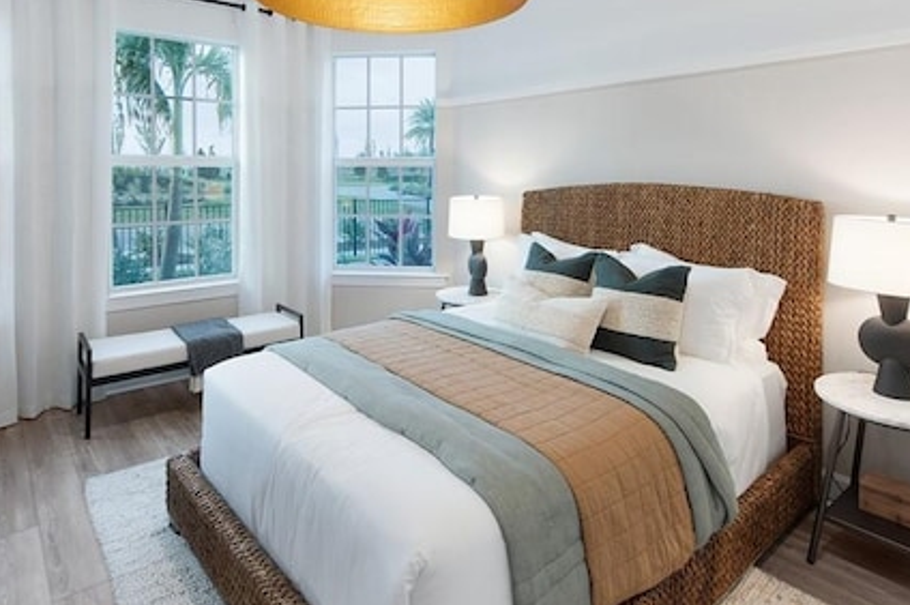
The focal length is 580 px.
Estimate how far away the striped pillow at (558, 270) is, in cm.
280.9
